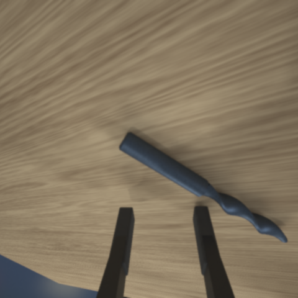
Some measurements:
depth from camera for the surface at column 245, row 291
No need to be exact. About 22 cm from the camera.
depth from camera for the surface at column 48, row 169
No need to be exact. About 15 cm from the camera.
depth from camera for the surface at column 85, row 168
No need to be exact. About 13 cm from the camera.
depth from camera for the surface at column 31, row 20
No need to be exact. About 8 cm from the camera.
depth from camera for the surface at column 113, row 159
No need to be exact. About 12 cm from the camera.
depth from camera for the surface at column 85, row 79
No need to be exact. About 9 cm from the camera.
